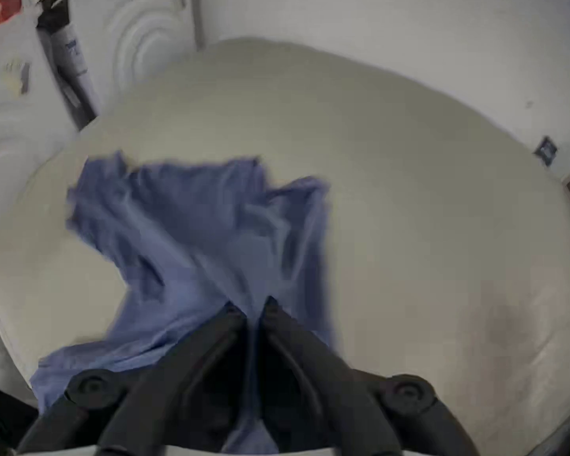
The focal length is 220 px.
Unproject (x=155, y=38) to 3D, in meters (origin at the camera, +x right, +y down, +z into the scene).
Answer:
(-0.421, -0.641, 0.476)

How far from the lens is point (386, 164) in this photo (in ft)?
1.16

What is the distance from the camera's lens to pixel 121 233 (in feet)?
0.77

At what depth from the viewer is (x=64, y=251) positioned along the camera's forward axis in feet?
0.68

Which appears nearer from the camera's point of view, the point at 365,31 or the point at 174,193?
the point at 174,193

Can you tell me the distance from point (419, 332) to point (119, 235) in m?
0.38

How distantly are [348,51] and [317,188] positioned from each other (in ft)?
2.58

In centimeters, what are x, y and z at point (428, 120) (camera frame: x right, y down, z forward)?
(41.0, -28.0, 49.5)

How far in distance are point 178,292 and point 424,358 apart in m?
0.28

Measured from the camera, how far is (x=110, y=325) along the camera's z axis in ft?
0.58

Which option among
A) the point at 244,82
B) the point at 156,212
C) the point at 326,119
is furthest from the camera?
the point at 244,82

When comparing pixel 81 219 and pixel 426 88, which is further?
pixel 426 88

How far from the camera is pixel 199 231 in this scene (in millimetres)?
250

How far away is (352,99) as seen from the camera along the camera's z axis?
48.6 cm

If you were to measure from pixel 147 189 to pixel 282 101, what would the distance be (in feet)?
1.12

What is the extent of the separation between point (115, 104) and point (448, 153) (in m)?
0.91

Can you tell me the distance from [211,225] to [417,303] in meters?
0.26

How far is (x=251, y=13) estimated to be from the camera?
2.082ft

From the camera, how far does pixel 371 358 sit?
7.81 inches

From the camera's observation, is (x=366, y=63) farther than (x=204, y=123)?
Yes

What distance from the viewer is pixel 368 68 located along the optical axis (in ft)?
2.35

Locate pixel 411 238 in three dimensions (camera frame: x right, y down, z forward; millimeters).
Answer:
(171, 17, 276)

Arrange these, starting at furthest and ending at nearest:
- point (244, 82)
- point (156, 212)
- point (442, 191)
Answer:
point (244, 82) → point (442, 191) → point (156, 212)
